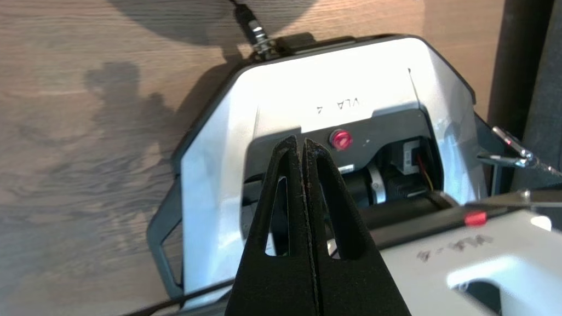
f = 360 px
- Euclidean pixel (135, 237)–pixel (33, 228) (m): 0.208
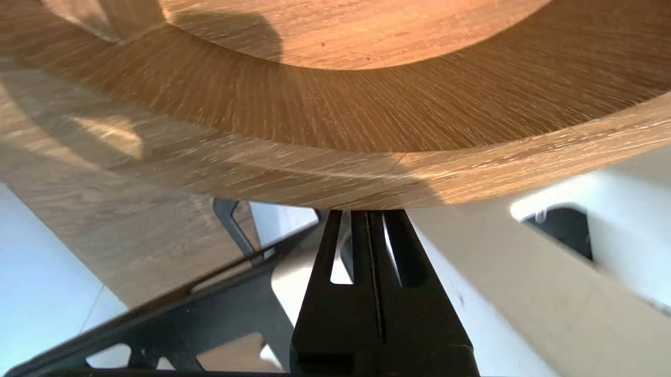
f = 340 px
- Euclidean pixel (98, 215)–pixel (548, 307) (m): 0.867
